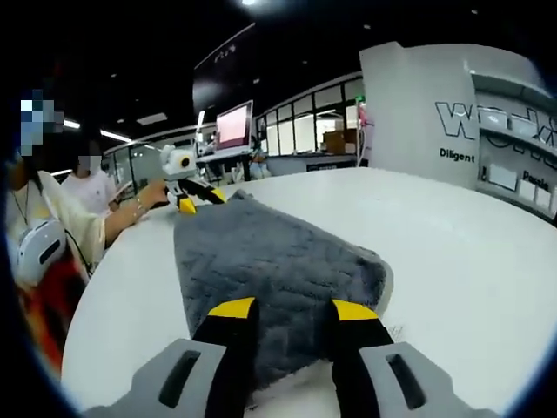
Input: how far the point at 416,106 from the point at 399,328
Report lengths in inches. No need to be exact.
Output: 107 inches
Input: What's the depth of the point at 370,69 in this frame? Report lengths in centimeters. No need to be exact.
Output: 188 centimeters
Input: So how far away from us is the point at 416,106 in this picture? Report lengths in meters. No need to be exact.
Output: 1.67 meters
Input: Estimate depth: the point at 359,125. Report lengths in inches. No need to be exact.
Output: 89 inches
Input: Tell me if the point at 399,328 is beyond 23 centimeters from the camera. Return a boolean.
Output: false
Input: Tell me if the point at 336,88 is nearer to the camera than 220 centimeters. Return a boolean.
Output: false
